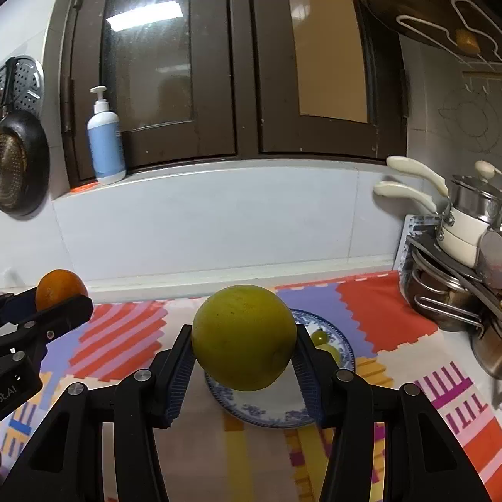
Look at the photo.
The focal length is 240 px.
Is the yellow-green fruit located at <243, 337> narrow enough to grasp if the fingers open to 30 mm?
[A] Yes
[B] No
[B] No
Against the blue-and-white plate located at <277, 406> as a reference, what is the depth of the yellow-green fruit located at <243, 337> relative to the camera? Choose farther or closer.
[A] farther
[B] closer
[B] closer
